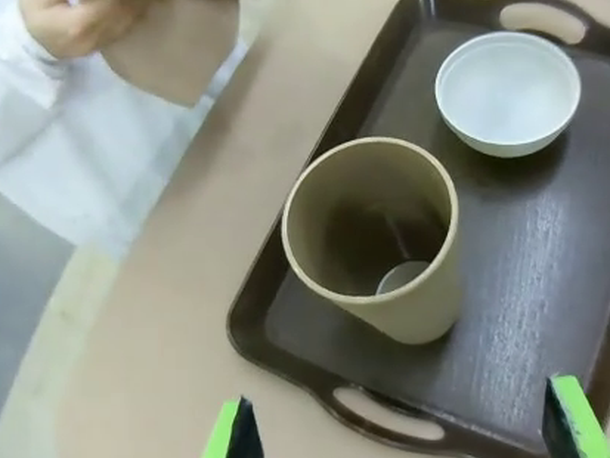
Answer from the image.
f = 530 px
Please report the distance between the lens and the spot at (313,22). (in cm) Approx. 55.0 centimeters.
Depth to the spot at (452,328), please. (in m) Approx. 0.372 meters.
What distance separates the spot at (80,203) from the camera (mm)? Approx. 581 millimeters.
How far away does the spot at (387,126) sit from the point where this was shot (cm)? Approx. 46.1 centimeters.
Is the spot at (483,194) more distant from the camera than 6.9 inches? Yep.
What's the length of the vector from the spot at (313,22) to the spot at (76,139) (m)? Approx. 0.283 meters.
